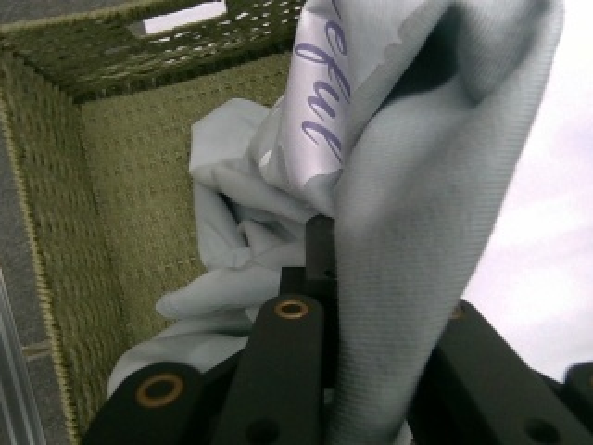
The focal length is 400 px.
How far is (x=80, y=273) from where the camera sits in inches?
12.96

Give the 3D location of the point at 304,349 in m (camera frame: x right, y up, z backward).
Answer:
(0.001, -0.021, -0.065)

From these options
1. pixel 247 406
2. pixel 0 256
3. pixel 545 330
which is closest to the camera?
pixel 247 406

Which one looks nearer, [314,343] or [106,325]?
[314,343]

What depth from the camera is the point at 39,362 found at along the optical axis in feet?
3.501

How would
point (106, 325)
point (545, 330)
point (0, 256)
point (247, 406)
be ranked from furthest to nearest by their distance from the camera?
point (0, 256)
point (545, 330)
point (106, 325)
point (247, 406)

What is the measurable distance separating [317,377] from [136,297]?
1.219 ft

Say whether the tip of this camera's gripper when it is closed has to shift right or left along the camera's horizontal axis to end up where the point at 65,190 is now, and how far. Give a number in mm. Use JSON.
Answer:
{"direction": "left", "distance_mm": 205}

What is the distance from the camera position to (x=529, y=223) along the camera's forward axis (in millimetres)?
400

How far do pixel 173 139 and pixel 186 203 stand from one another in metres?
0.063

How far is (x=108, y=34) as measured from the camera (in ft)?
1.056

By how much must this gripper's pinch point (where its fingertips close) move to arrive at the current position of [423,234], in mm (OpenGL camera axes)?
(9, 6, 47)

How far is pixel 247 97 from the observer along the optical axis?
0.398 meters

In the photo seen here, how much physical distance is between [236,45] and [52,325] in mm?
278

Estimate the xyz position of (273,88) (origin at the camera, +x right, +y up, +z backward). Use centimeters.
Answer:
(-2.3, 13.3, -39.8)

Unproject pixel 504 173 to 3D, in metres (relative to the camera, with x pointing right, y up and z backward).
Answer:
(0.034, 0.008, -0.065)

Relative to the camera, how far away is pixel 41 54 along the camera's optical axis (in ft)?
1.057

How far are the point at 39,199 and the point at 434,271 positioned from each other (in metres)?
0.316

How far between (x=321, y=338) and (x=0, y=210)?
1296 mm

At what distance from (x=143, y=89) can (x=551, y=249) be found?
438 mm

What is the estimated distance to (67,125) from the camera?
371 mm

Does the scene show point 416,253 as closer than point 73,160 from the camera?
Yes

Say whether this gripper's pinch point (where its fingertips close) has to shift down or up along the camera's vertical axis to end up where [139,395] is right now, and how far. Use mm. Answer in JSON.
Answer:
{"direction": "down", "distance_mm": 17}

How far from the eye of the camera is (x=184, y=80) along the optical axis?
15.66 inches

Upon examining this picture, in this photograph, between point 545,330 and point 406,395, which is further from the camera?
point 545,330

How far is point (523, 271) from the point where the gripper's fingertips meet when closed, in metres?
0.361

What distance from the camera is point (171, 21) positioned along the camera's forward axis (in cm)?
40.1
